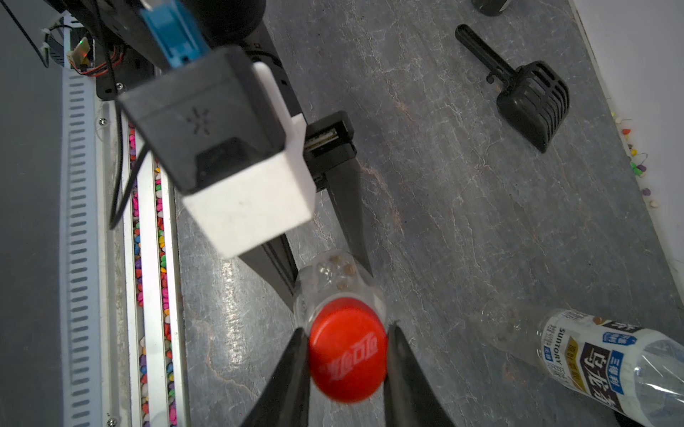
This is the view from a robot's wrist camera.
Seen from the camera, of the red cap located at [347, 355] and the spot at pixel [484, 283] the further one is the spot at pixel [484, 283].
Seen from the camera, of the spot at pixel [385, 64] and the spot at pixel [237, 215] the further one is the spot at pixel [385, 64].
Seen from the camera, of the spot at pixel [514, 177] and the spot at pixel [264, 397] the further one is the spot at pixel [514, 177].
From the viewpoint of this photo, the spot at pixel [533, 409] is 315 millimeters away.
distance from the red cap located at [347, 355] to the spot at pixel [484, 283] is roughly 323 millimeters
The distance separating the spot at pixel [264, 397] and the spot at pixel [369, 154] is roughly 321 millimeters.
